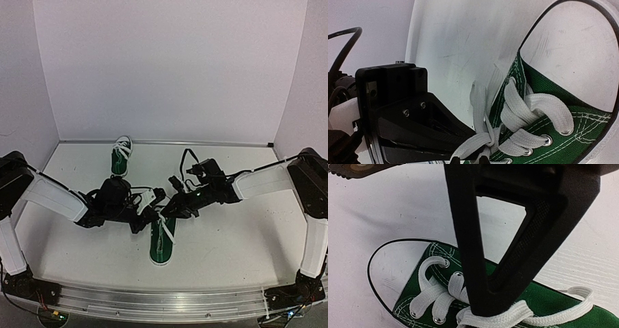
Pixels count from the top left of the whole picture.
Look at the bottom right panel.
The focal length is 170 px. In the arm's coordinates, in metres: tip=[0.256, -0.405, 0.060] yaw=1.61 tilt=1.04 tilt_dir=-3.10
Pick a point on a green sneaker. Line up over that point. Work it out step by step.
Green sneaker: pixel (604, 326)
Spot straight below the gripper: (482, 316)
Gap right in the image ≈ 0.093 m
Gap up in the image ≈ -0.020 m
Image right, in the arm's axes = (cos(yaw), sin(yaw)) = (cos(1.61), sin(1.61)) = (-0.039, 0.999)
Image up, in the arm's axes = (-sin(yaw), cos(yaw)) = (-0.999, -0.039)
Move = gap right * image right + gap up * image up = 0.093 * (-0.039, 0.999) + (-0.020) * (-0.999, -0.039) = (0.016, 0.094) m
Goal = tip + move = (0.256, -0.405) + (0.016, 0.094) = (0.272, -0.311) m
Length of the move = sqrt(0.016^2 + 0.094^2) = 0.095 m
Lined up before the move (within 0.02 m)? 0.095 >= 0.02, so no
